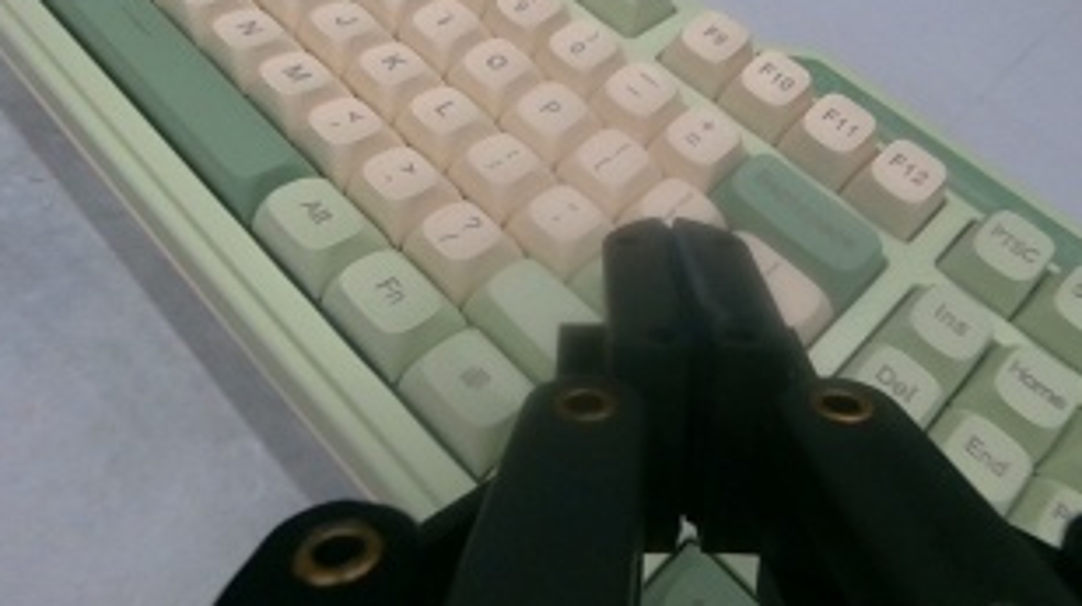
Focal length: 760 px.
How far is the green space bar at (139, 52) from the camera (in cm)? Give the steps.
Real size ≈ 1.7 cm
Edges: (113, 77), (170, 25)
Apparent size = √((170 - 113)² + (77 - 25)²) = 77 px
Distance from the camera = focal length × real size / apparent size = 760 × 1.7 / 77 = 16.8 cm
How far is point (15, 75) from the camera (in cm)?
19.2
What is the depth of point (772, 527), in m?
0.077
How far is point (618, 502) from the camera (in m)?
0.061
